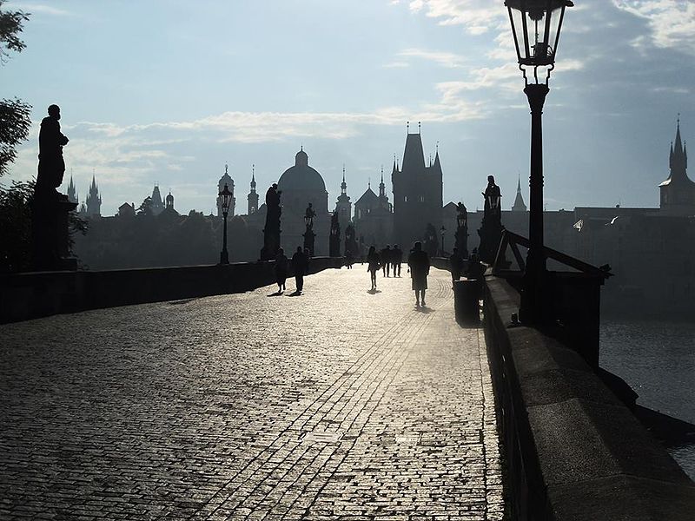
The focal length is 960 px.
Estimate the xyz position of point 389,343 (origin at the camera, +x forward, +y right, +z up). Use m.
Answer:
(14.75, 0.64, -1.27)

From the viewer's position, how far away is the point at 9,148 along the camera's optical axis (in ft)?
108

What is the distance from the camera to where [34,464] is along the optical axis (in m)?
6.39

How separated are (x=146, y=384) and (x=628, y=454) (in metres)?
7.68

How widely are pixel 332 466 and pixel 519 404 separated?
2.04 meters

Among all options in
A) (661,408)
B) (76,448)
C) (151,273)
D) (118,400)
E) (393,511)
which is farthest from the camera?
(661,408)

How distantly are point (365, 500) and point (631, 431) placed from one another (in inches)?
97.2

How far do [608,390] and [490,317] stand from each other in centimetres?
770

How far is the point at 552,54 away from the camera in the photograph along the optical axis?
357 inches

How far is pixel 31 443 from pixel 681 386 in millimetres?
46899

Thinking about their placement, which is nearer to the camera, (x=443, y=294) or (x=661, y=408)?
(x=443, y=294)

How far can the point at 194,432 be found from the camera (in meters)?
7.55

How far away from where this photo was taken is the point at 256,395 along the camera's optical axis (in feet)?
31.0

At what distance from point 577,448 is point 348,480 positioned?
3.04m

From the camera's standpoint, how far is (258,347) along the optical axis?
1379cm

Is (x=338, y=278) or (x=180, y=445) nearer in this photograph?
(x=180, y=445)

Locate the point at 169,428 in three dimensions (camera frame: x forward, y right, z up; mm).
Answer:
(7703, -1420, -1344)

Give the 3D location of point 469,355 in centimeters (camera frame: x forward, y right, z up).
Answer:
(1306, 165, -129)

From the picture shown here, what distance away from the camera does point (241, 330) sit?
16.7 m

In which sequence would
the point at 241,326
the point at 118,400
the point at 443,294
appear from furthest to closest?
the point at 443,294 > the point at 241,326 > the point at 118,400

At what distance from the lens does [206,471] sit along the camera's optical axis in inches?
248

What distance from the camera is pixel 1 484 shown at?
230 inches
